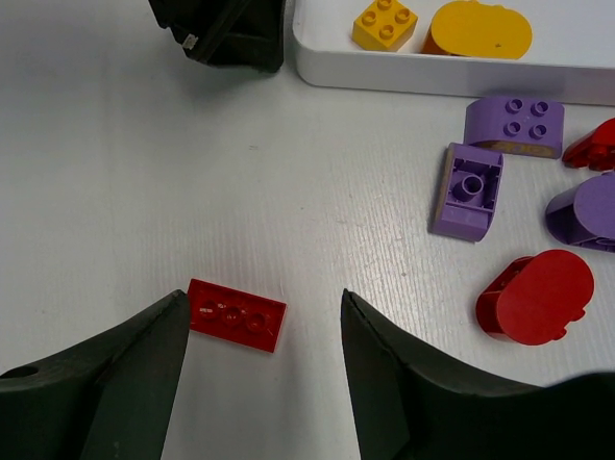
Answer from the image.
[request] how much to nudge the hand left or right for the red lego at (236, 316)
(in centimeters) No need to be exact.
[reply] Should be 2 cm left.
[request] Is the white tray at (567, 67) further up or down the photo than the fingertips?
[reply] In the photo, the white tray at (567, 67) appears further up.
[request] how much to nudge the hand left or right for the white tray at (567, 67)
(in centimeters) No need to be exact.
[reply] Should be 18 cm right.
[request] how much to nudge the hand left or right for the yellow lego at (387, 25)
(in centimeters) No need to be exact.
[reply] Should be 8 cm right.
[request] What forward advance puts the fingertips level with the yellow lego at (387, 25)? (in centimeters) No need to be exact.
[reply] 21 cm in the pointing direction.
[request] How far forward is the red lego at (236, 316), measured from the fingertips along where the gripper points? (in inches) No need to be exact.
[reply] Around 2 in forward.
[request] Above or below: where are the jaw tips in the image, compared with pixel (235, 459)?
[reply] In the image, the jaw tips are above pixel (235, 459).
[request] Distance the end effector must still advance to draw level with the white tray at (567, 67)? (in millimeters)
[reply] Still 163 mm.
